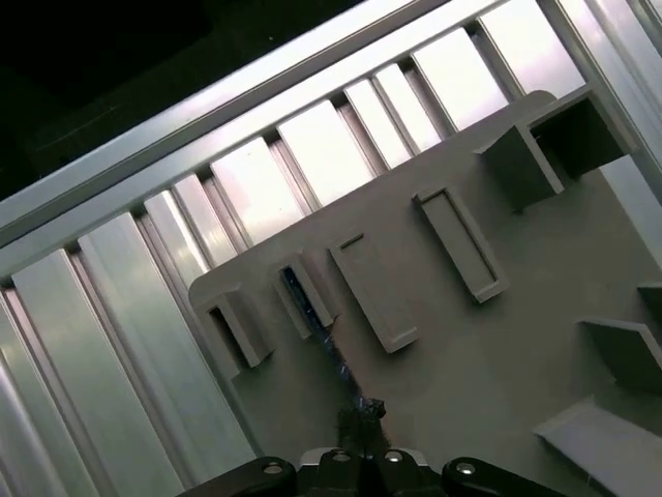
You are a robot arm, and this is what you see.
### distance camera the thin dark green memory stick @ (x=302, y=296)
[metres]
About 0.178 m from the camera.

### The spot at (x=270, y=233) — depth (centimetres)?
Somewhere near 20.8 cm.

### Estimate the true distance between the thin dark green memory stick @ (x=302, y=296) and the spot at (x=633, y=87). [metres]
My estimate is 0.199 m.

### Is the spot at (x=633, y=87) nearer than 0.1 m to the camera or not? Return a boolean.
false

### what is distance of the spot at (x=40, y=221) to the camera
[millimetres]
That's 213 mm.

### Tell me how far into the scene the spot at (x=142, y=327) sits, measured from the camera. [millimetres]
208 mm from the camera.

